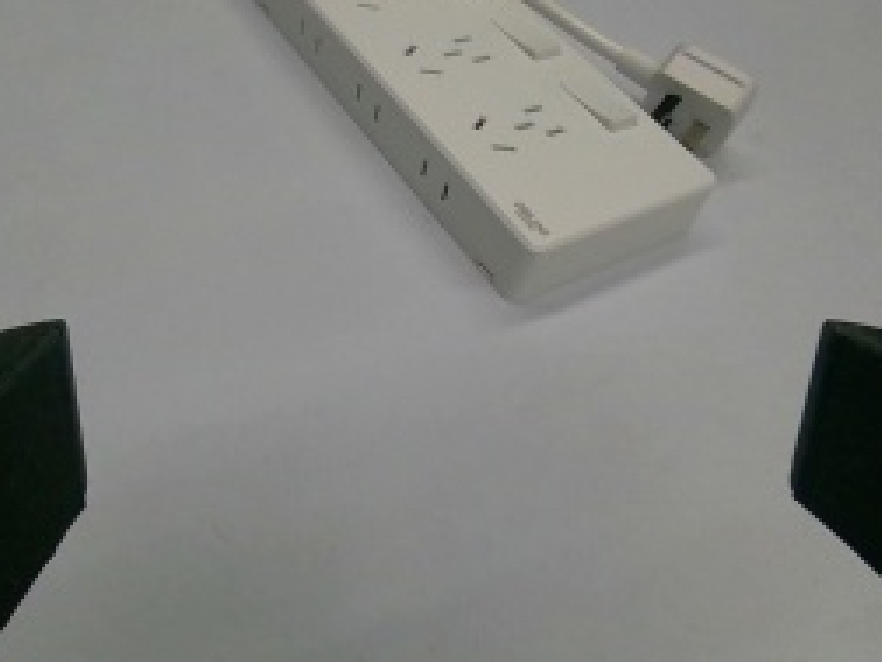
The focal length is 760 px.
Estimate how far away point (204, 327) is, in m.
0.220
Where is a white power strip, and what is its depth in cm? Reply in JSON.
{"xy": [540, 162], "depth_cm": 25.0}
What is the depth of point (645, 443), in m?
0.220
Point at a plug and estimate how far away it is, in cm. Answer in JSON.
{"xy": [701, 89], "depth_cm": 28.0}
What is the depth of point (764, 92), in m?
0.339
